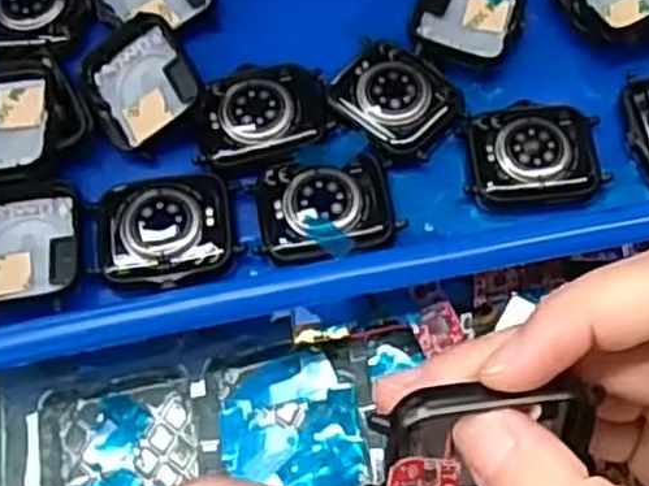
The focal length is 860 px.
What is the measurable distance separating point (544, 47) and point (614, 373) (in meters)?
0.164

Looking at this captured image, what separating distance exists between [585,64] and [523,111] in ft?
0.122

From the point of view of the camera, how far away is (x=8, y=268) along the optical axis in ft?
0.917

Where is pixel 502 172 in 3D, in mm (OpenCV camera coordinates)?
(59, -23, 277)

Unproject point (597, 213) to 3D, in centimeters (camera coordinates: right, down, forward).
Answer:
(9.1, -1.0, 27.9)

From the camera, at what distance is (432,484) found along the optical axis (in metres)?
0.168

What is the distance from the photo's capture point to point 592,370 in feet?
0.575

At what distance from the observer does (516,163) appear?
0.277 meters

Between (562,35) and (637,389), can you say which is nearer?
(637,389)

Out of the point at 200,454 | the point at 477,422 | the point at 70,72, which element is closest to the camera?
the point at 477,422

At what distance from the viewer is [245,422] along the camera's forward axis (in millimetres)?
273

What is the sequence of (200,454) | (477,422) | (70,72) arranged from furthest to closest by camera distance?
(70,72), (200,454), (477,422)

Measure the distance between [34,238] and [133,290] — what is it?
4.0 cm

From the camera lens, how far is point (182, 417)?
0.906ft

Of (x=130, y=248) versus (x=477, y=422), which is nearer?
(x=477, y=422)

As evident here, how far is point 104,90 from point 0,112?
0.034 metres

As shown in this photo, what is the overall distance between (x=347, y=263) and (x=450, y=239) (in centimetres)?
3.5

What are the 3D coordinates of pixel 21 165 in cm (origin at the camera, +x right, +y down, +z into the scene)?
(-9.5, -2.5, 28.0)

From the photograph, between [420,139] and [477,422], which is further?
[420,139]

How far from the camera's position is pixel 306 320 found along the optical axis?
0.269 meters

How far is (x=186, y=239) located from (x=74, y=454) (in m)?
0.073

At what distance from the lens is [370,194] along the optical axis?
10.97 inches

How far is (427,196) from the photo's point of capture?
0.942 feet
